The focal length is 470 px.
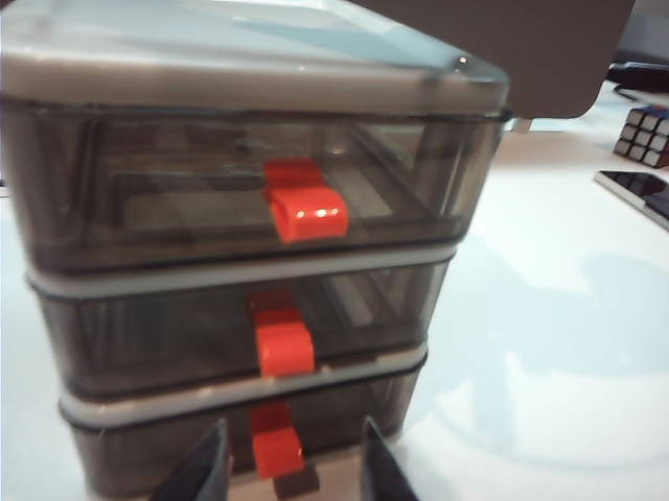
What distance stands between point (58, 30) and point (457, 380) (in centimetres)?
21.9

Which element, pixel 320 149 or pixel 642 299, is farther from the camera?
pixel 642 299

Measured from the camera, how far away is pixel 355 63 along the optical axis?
11.5 centimetres

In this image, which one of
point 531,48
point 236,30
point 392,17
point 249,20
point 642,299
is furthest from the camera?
point 531,48

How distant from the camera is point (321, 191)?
118mm

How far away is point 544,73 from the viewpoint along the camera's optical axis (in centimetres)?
56.8

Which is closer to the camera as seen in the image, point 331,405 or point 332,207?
point 332,207

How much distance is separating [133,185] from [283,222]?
0.04m

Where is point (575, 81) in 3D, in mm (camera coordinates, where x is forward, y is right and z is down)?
(589, 286, -210)

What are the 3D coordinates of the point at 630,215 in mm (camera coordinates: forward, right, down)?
(450, 271, -34)

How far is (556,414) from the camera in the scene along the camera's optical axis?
0.766 feet

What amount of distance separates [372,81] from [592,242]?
0.35 metres

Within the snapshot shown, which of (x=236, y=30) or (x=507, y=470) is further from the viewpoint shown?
(x=507, y=470)

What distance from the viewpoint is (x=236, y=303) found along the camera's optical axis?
0.471ft

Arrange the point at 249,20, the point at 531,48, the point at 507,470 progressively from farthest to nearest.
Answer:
the point at 531,48
the point at 507,470
the point at 249,20

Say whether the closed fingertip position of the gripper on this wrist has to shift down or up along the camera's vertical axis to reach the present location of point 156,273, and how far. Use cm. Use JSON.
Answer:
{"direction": "up", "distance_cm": 3.2}

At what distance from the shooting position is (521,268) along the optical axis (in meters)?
0.35

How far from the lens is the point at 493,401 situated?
9.31 inches

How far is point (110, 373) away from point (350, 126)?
10.1 centimetres

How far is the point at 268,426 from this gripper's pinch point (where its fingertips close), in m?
0.08

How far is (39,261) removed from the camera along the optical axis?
0.12 m

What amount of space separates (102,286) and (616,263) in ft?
1.21

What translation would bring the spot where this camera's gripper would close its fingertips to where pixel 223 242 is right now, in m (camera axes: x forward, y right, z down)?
(0.030, -0.022, -0.040)

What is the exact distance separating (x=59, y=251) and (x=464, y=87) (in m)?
0.11

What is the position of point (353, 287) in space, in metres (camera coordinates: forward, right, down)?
(0.153, 0.003, 0.012)

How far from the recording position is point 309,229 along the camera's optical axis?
0.363 feet

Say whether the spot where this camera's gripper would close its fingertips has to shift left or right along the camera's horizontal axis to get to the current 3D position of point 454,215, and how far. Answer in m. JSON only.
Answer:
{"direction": "right", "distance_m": 0.043}
